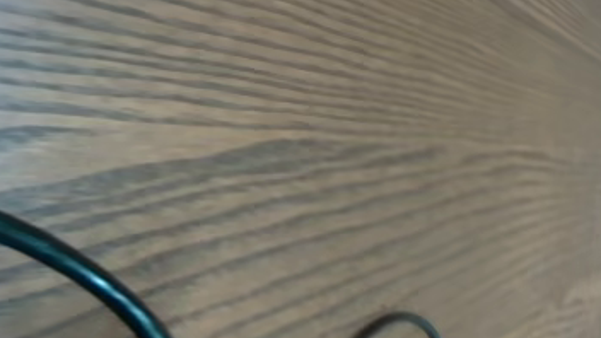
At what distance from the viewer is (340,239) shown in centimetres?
22.1

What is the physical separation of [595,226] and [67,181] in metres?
0.526

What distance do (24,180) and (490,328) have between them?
0.992 ft

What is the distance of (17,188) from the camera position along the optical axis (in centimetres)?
12.8

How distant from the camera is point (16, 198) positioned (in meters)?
0.128

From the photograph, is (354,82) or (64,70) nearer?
(64,70)

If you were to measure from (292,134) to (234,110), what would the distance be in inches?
1.09

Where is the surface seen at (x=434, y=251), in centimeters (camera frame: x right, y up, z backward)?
(6.9, -4.3, -28.1)

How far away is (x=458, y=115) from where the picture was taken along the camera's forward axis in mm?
293

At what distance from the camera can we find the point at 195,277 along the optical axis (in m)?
0.166

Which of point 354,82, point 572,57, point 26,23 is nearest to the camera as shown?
point 26,23

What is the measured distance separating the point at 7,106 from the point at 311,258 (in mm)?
118

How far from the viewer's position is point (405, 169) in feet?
0.837

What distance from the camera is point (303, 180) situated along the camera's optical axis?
0.664 feet

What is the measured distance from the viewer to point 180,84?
16.0cm

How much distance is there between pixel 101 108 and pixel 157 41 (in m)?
0.025

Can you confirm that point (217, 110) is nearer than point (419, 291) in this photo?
Yes

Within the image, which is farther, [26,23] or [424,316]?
[424,316]

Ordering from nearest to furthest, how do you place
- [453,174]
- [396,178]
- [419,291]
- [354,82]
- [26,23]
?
[26,23] < [354,82] < [396,178] < [419,291] < [453,174]

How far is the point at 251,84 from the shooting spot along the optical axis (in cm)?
18.2

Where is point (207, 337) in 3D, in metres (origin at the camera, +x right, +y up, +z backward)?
(-0.029, -0.053, -0.171)

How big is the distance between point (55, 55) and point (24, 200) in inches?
1.37

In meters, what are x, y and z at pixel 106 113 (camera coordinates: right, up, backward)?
(-0.049, 0.014, -0.144)
